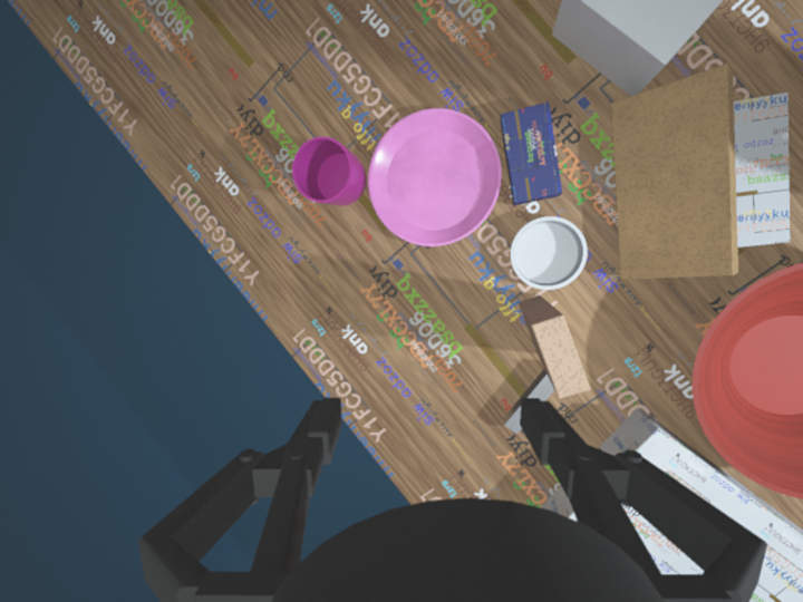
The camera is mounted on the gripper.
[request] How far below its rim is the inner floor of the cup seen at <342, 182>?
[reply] Approx. 5.3 centimeters
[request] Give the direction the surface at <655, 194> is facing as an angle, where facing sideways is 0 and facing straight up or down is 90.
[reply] Approx. 55 deg
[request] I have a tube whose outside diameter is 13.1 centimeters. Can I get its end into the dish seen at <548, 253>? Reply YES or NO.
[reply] NO
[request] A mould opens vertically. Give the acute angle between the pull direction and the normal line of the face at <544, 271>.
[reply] Approx. 0 deg
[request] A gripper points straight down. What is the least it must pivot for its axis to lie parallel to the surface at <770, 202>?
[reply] Approx. 90 deg
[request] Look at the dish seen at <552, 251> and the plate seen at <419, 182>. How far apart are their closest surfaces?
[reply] Approx. 3.6 centimeters
